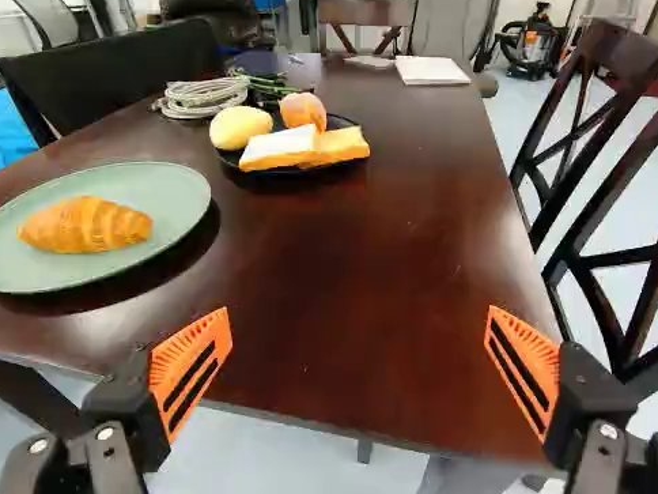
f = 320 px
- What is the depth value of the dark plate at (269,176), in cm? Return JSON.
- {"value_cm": 48.0}
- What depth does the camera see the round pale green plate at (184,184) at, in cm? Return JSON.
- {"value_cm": 44.4}
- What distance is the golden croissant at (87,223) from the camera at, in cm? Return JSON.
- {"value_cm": 35.0}
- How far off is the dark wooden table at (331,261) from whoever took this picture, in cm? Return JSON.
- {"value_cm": 33.8}
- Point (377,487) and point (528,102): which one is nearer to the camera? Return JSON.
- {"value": "point (377,487)"}
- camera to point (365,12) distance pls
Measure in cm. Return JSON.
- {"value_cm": 106.1}
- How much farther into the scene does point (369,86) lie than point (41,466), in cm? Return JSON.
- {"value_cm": 72.5}
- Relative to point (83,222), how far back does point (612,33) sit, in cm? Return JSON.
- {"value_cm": 29.5}
